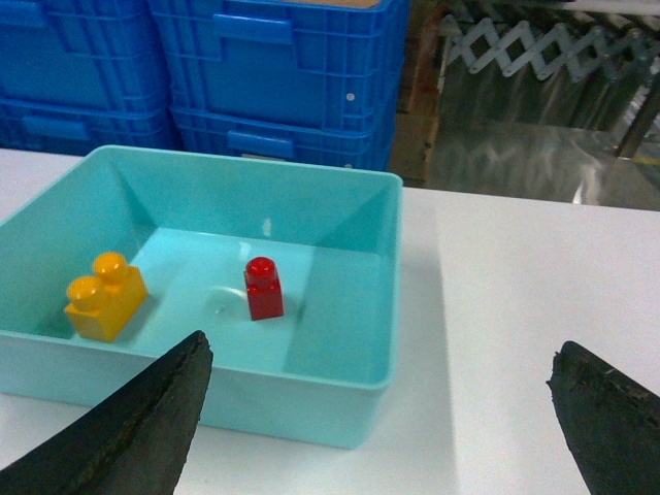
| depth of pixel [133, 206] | 46.4 cm |
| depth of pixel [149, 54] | 57.7 cm |
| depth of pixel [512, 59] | 129.2 cm |
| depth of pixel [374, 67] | 55.7 cm |
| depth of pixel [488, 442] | 31.6 cm |
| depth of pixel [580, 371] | 8.8 cm |
